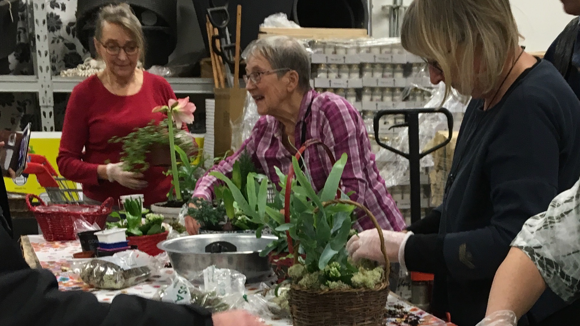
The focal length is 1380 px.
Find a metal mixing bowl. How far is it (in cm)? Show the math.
Pixel: (201, 259)
Edge pixels: (157, 247), (265, 257)
Size in pixels = √((265 − 157)² + (257 − 247)²) = 108 px
Real size ≈ 26.0 cm
Depth = focal length × real size ÷ size in pixels = 1380 × 26.0 ÷ 108 = 332.2 cm
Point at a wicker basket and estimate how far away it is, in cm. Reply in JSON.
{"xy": [343, 306], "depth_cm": 271.9}
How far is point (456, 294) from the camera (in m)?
3.219
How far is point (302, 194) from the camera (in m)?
2.886
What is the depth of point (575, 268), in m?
2.628
